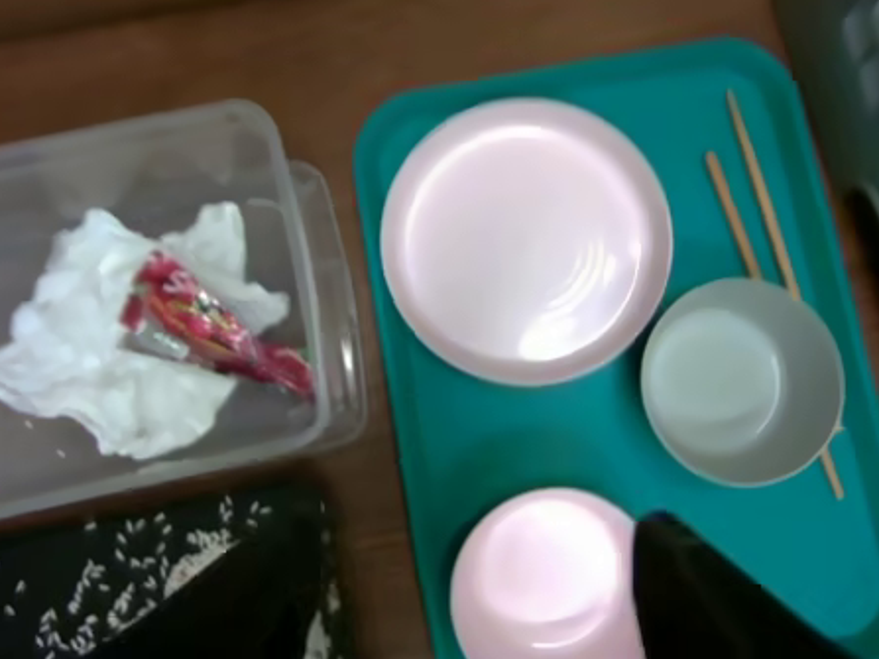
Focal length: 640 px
Which has more distance from the camera: the red wrapper seen at column 177, row 319 or the large white plate seen at column 527, row 246?
large white plate
How much jaw opening does the small cup seen at column 742, row 374 require? Measure in cm. Number only.
11.6
how wide the large white plate seen at column 527, row 246 is? Measure in cm. Number only.
18.8
Range to the teal tray seen at column 498, row 439? Measure in cm. Number only.
41.4
What is the depth value of the small cup seen at column 742, row 374? Measure in cm. Number only.
41.5
